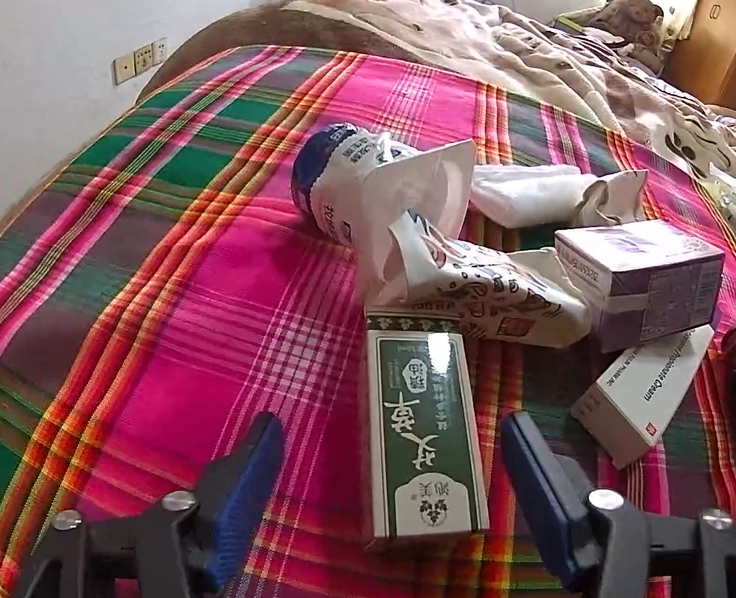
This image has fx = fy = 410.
What distance is there between the plaid bedspread at (152,324) and the surface at (674,405) in millimetres? Roughly 212 mm
how far away is the crumpled printed bag at (486,290) from the camera in this shot
Answer in millimetres. Roughly 124 mm
Next: the blue-capped bottle at (332,177) or the green box at (423,431), which is closer to the camera? The green box
Where along the depth axis is the surface at (71,371), counting from the camera in millimetres? Roughly 125 mm
how about the purple carton at (643,284), is it farther than 200 mm from the camera No
